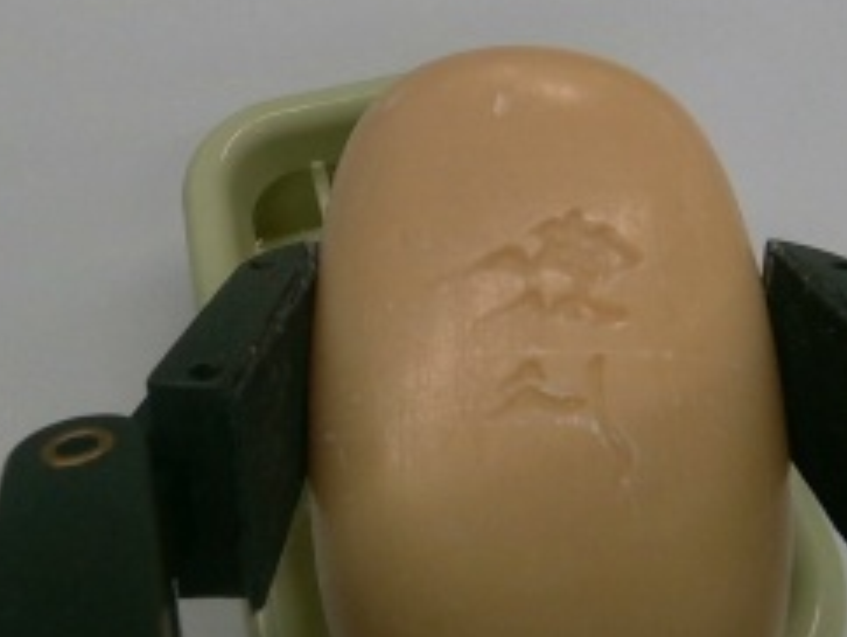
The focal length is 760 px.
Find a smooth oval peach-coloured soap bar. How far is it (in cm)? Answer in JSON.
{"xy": [551, 509], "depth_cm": 7.3}
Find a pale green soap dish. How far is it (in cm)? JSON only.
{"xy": [264, 162], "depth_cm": 14.6}
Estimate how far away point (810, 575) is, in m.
0.109
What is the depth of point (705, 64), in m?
0.197
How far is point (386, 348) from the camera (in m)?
0.081
